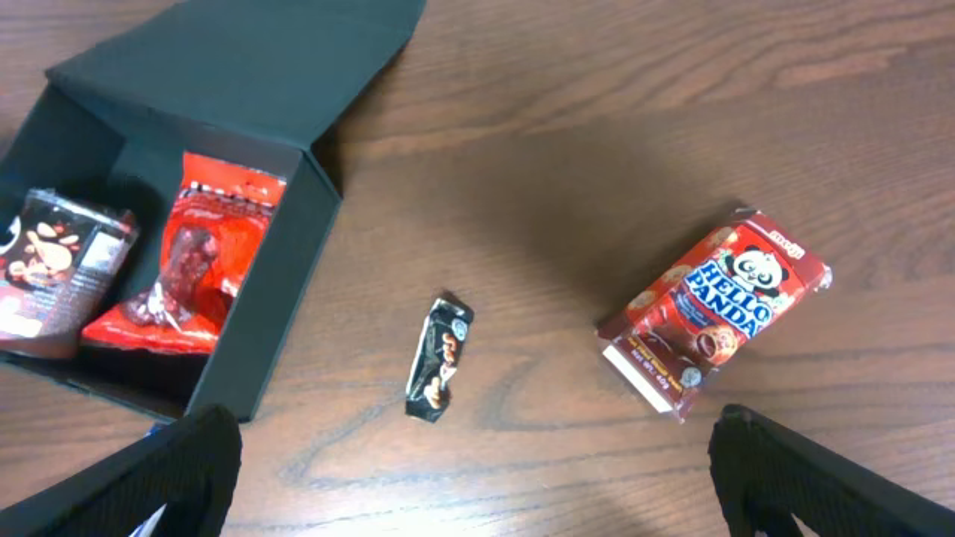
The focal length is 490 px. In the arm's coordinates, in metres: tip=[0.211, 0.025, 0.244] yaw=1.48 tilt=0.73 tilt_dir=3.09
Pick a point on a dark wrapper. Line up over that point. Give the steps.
Dark wrapper: pixel (449, 319)
Going straight down, the gripper lands at: (485, 426)
Gap right in the picture ≈ -0.025 m
Gap up in the picture ≈ 0.071 m
Picture right, in the arm's axes = (cos(yaw), sin(yaw)) = (cos(1.48), sin(1.48)) = (0.091, 0.996)
Picture up, in the arm's axes = (-sin(yaw), cos(yaw)) = (-0.996, 0.091)
Move = gap right * picture right + gap up * picture up = -0.025 * (0.091, 0.996) + 0.071 * (-0.996, 0.091) = (-0.073, -0.018) m
Target = tip + move = (0.211, 0.025) + (-0.073, -0.018) = (0.138, 0.007) m
Distance to move = sqrt((-0.073)^2 + (-0.018)^2) = 0.075 m
Already lined up (within 0.02 m)? 0.075 >= 0.02, so no
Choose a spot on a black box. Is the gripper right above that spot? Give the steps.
Black box: pixel (227, 82)
Going straight down, the gripper lands at: (485, 426)
Gap right in the picture ≈ -0.178 m
Gap up in the picture ≈ 0.225 m
Picture right, in the arm's axes = (cos(yaw), sin(yaw)) = (cos(1.48), sin(1.48)) = (0.091, 0.996)
Picture up, in the arm's axes = (-sin(yaw), cos(yaw)) = (-0.996, 0.091)
Move = gap right * picture right + gap up * picture up = -0.178 * (0.091, 0.996) + 0.225 * (-0.996, 0.091) = (-0.240, -0.157) m
Target = tip + move = (0.211, 0.025) + (-0.240, -0.157) = (-0.029, -0.132) m
Distance to move = sqrt((-0.240)^2 + (-0.157)^2) = 0.287 m
Lined up (within 0.02 m)? 0.287 >= 0.02, so no
